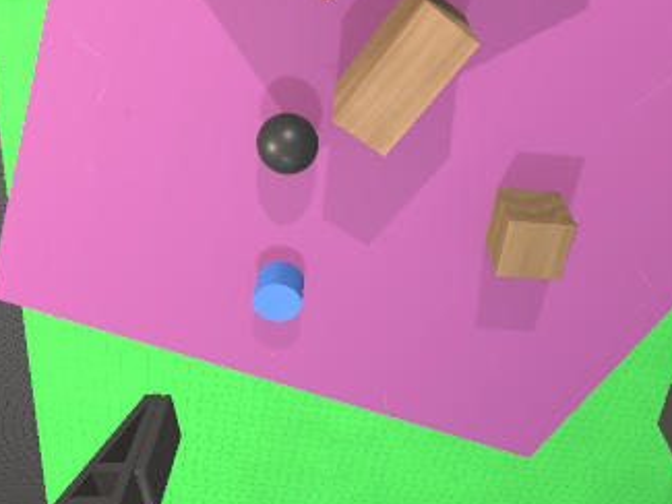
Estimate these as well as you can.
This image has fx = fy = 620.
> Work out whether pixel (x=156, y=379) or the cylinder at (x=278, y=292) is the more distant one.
pixel (x=156, y=379)
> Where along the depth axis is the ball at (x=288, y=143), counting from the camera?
30.5cm
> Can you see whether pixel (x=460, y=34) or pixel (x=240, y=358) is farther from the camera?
pixel (x=240, y=358)
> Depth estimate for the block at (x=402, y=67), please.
26.3cm
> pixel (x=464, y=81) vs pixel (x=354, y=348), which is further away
pixel (x=354, y=348)
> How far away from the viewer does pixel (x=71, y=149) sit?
34.4cm
